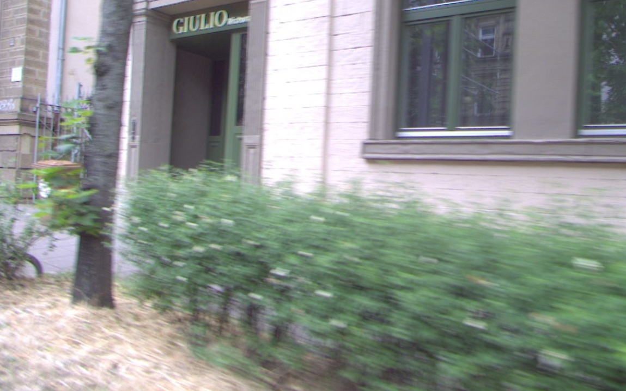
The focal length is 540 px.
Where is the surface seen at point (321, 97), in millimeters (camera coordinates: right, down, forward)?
(115, -1087, 6174)

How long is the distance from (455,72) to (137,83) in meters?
4.92

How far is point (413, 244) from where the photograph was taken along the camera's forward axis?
6.80 ft

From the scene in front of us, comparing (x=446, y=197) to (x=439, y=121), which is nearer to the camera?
(x=446, y=197)

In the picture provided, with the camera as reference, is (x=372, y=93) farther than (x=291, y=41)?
No

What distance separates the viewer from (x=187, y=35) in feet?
26.8

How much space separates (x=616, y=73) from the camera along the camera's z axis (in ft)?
15.7

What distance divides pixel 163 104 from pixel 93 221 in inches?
194

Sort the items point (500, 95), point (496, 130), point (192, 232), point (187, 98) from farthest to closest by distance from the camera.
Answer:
point (187, 98) → point (500, 95) → point (496, 130) → point (192, 232)

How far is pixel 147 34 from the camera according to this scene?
26.8 ft

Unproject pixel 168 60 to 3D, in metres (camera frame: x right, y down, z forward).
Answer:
(-2.17, -1.98, 8.47)

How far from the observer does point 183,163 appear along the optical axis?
29.8 feet

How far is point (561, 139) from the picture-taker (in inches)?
180

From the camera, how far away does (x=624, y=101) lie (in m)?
4.71

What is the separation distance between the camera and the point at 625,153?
4.20m

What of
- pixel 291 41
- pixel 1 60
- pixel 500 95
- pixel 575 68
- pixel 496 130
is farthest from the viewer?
pixel 1 60

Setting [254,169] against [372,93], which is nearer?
[372,93]

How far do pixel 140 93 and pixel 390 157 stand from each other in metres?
4.37

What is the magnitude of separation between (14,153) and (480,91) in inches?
336

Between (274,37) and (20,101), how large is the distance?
6.05m

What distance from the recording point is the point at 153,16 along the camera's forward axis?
26.9 ft

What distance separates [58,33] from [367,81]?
7526 mm

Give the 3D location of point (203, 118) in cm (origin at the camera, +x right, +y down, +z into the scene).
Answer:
(-182, -126, 939)
